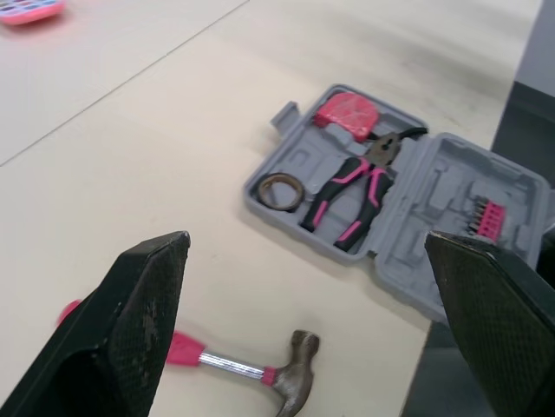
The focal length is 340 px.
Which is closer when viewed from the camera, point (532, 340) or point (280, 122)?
point (532, 340)

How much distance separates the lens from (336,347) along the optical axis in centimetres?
25.3

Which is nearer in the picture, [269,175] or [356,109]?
[269,175]

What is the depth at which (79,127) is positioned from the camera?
1.127 ft

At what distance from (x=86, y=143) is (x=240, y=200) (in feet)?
0.54

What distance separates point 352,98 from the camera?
0.38 metres

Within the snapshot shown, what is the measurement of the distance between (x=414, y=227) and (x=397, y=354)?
0.11 m

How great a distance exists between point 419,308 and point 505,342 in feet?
0.72

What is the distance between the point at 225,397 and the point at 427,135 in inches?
12.15

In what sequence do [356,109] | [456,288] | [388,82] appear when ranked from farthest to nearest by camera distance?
[388,82]
[356,109]
[456,288]

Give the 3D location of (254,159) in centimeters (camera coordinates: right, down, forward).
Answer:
(-2.7, -4.9, 34.0)

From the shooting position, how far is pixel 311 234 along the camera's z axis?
28.0cm

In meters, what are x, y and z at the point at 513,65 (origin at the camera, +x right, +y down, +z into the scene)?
(0.330, -0.204, 0.486)

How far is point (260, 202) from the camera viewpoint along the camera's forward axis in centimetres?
30.0

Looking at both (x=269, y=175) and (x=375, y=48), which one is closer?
(x=269, y=175)

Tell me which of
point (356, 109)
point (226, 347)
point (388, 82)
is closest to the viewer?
point (226, 347)

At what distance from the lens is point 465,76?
0.46m

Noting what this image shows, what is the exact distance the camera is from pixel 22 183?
0.988 feet

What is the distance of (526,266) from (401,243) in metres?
0.23

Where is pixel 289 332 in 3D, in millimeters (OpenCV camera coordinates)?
(5, 92, 255)

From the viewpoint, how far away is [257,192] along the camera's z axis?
30.3 cm

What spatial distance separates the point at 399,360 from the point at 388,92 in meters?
0.31

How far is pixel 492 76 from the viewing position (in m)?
0.47
